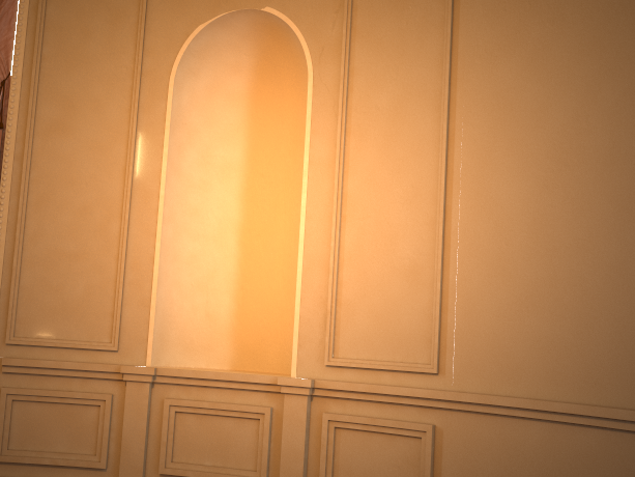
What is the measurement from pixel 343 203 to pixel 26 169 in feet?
6.68

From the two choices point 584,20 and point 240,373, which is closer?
point 584,20

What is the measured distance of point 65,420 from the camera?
5.58 metres

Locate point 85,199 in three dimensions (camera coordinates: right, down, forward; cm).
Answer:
(-146, -24, 573)

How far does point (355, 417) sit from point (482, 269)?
3.57 feet

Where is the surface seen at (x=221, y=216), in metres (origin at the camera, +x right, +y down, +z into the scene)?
(-0.64, -0.15, 6.03)

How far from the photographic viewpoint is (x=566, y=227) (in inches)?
174

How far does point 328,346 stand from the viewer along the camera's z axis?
206 inches

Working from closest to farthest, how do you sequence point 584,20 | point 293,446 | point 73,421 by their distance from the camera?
1. point 584,20
2. point 293,446
3. point 73,421

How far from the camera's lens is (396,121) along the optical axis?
17.1 feet

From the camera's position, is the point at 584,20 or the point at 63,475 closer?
the point at 584,20

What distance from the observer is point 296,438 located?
205 inches

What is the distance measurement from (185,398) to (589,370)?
7.97ft

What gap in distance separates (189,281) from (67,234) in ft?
2.69

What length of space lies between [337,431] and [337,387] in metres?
0.25

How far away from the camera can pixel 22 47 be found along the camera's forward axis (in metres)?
5.81

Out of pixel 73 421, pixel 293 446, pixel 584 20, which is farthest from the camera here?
pixel 73 421

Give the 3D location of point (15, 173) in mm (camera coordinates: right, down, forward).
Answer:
(-1910, -409, 5723)

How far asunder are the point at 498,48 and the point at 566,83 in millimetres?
488

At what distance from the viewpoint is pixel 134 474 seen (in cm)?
546

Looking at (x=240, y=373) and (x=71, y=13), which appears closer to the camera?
(x=240, y=373)

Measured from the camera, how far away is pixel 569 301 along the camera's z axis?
4347 mm

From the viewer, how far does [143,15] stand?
5.84m
